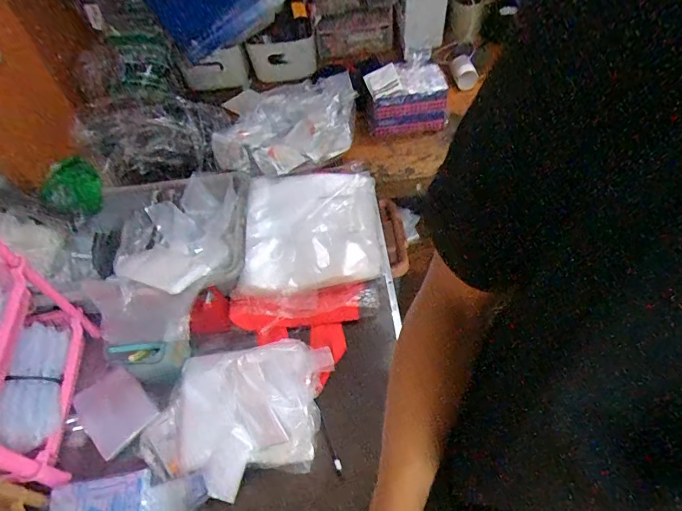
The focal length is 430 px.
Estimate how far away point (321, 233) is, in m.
0.863
